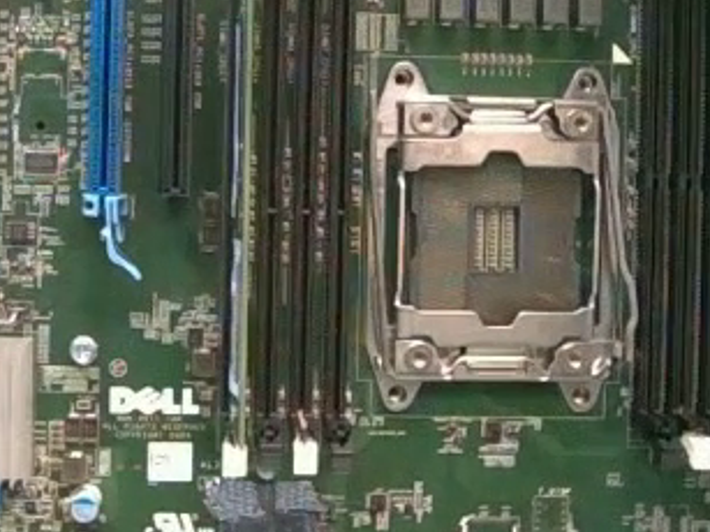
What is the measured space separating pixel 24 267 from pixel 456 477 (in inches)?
5.64

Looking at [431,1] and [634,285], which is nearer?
[431,1]

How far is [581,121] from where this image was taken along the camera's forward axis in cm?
28.0

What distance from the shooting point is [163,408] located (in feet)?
0.882

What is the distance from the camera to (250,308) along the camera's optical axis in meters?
0.267

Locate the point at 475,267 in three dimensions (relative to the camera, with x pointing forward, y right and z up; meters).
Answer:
(0.279, 0.035, 0.000)

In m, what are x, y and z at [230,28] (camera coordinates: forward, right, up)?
(0.261, -0.036, 0.070)

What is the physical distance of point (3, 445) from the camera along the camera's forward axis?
0.255 m

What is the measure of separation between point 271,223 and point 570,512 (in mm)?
126

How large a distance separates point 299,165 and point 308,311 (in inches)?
1.68

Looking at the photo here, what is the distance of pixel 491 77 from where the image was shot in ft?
0.910

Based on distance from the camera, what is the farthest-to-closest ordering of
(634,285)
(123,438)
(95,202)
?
(634,285) → (123,438) → (95,202)

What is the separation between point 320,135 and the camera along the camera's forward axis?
10.51 inches

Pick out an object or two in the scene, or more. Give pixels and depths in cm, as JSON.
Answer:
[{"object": "empty processor socket", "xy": [491, 220], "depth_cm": 27.9}, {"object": "white latches", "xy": [237, 459], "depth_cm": 26.4}]

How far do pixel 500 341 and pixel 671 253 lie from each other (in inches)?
2.32

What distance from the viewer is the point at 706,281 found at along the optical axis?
292 millimetres

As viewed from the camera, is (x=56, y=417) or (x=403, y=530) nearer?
(x=56, y=417)

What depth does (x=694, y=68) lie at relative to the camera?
28.5 centimetres
